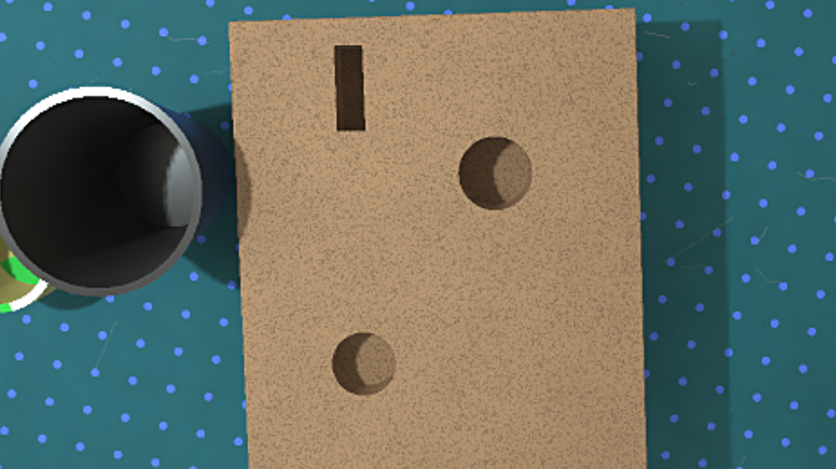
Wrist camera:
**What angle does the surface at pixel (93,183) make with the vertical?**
~8°

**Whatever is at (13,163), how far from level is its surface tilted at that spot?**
~81°

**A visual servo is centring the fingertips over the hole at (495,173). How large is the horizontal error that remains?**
~2.0 inches

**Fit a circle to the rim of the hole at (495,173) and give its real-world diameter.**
~1.1 inches

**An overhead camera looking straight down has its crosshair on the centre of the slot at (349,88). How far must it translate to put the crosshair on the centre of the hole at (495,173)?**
~2.5 inches

